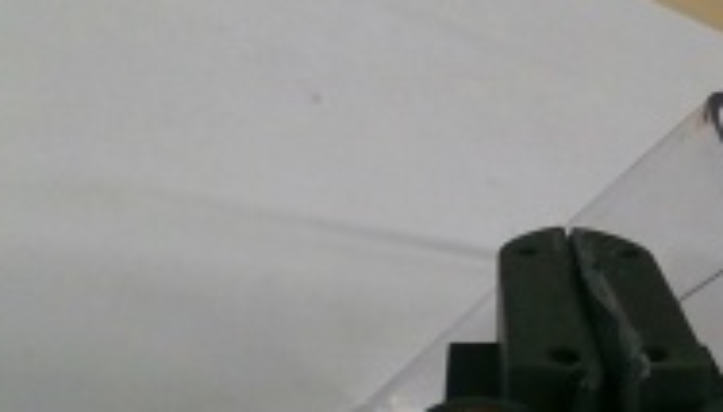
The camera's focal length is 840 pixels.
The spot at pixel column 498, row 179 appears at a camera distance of 24.0 cm.
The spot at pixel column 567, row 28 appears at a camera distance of 30.8 cm.
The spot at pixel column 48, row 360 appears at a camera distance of 15.2 cm.
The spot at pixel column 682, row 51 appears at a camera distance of 34.8 cm.
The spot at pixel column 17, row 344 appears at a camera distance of 15.2 cm.
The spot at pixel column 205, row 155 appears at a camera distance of 19.5 cm.
